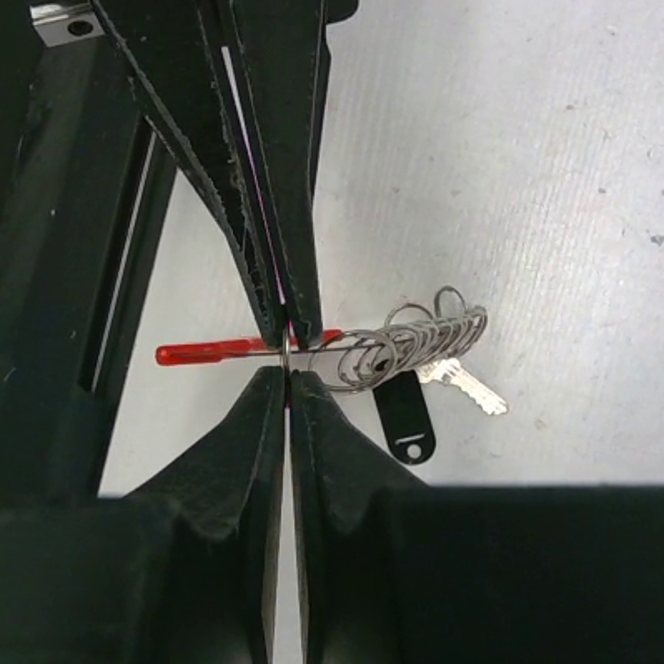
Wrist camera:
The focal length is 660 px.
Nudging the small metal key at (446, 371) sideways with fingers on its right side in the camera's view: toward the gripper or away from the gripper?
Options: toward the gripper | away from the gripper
toward the gripper
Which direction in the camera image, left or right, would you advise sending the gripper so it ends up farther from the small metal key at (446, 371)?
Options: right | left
left
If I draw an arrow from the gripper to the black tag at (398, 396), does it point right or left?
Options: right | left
right
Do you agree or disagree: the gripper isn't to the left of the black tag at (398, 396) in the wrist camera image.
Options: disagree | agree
disagree
